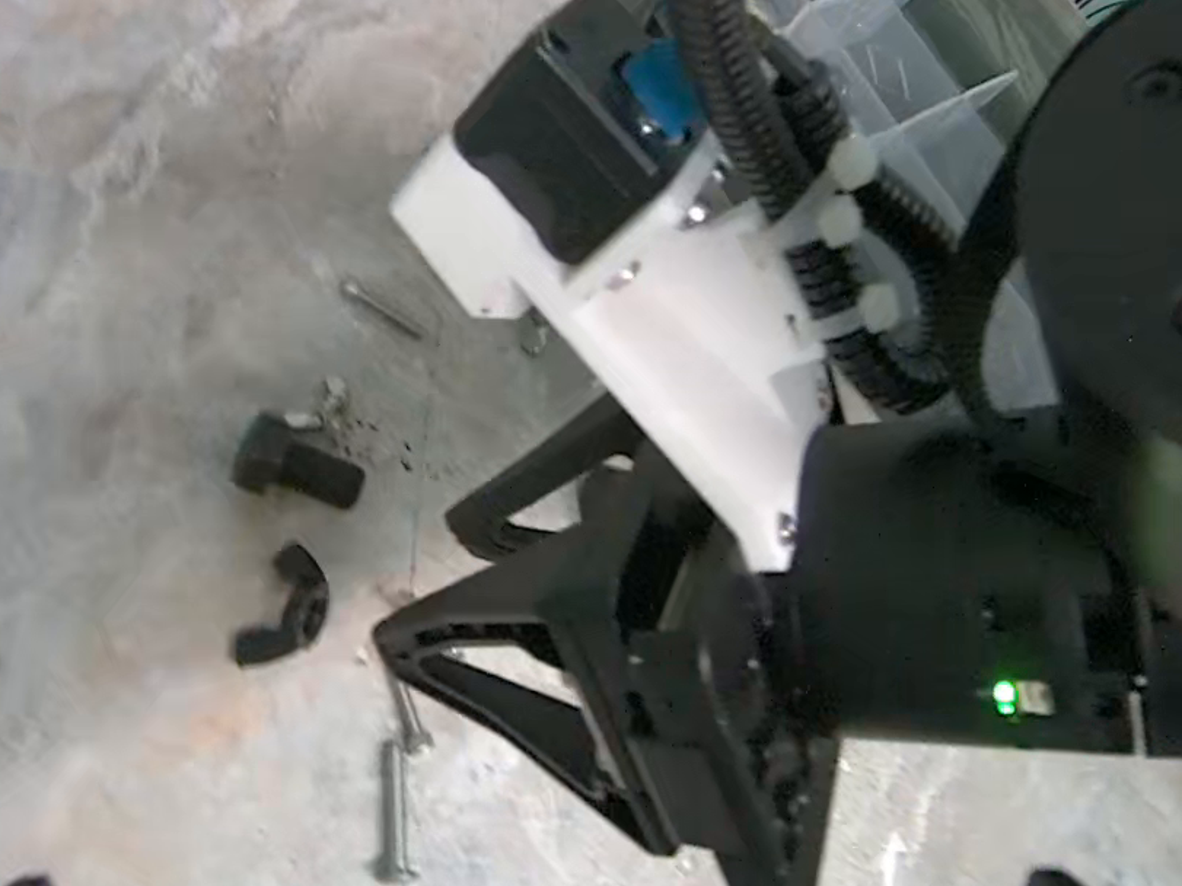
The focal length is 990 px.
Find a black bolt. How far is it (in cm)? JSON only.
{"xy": [274, 459], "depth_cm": 31.8}
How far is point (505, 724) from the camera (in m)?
0.228
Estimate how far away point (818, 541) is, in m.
0.176
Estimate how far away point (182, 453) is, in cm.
32.6
